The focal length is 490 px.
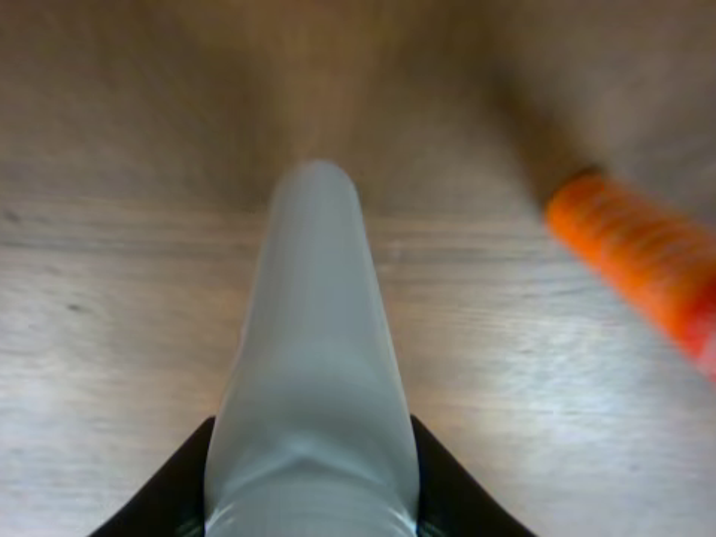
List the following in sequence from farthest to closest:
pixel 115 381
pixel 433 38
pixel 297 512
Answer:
pixel 115 381
pixel 433 38
pixel 297 512

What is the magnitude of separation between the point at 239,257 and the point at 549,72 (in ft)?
0.423

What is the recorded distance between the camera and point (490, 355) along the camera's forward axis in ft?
0.723

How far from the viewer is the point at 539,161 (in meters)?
0.182

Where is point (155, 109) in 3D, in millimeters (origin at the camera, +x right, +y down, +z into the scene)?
(-70, -55, 162)

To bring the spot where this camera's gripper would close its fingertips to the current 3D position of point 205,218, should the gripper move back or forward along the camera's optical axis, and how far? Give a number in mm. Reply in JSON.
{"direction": "forward", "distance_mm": 87}

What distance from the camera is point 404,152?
17.6cm

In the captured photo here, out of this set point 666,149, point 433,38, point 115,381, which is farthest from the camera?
point 115,381

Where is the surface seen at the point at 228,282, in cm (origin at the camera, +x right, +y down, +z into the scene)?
(-5.3, 0.6, 19.4)

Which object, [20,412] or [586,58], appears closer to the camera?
[586,58]

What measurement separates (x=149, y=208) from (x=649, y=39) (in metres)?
0.182

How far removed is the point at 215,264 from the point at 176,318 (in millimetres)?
32

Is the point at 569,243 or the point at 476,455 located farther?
the point at 476,455

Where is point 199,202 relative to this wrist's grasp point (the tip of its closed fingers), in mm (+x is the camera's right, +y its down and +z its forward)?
(-51, -59, 83)

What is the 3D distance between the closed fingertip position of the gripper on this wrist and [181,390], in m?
0.144

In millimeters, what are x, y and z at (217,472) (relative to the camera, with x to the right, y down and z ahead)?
(-22, 31, 73)

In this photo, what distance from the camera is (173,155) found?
170 millimetres

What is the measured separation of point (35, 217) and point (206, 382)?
0.099 m

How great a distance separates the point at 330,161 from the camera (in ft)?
0.575

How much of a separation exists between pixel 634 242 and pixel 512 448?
0.470 ft

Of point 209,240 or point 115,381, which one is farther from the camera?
point 115,381

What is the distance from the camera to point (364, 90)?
16.5cm

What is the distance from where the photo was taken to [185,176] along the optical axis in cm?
17.3

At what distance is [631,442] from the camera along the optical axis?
25.2 centimetres

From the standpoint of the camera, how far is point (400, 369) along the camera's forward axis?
0.723ft

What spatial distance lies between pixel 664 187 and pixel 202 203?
0.570 ft

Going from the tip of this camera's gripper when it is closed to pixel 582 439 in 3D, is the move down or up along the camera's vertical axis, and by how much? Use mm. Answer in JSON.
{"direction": "down", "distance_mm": 51}
